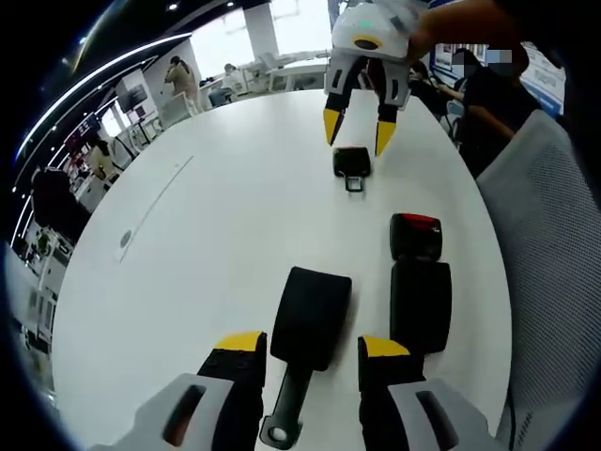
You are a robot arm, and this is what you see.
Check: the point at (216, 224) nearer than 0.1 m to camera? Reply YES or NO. NO.
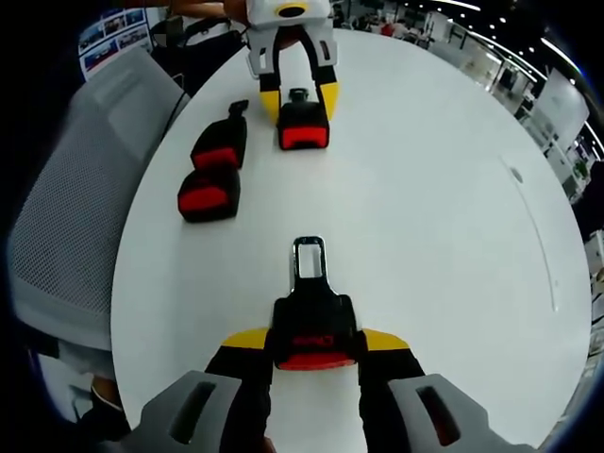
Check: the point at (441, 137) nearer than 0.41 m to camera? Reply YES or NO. YES.
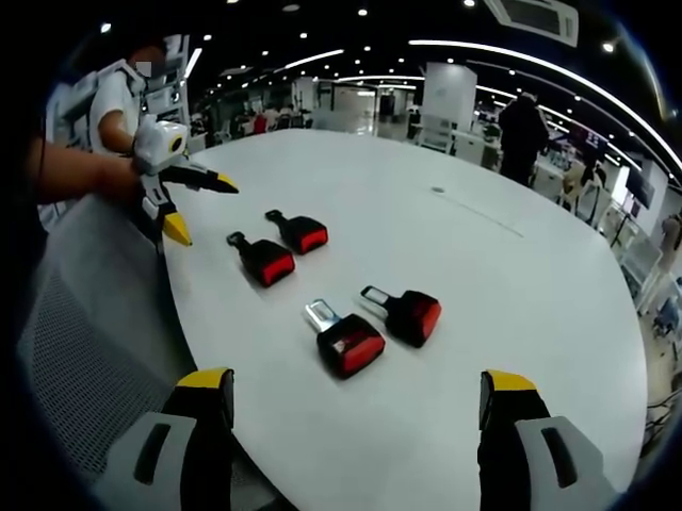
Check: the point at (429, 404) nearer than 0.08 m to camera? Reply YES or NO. NO.
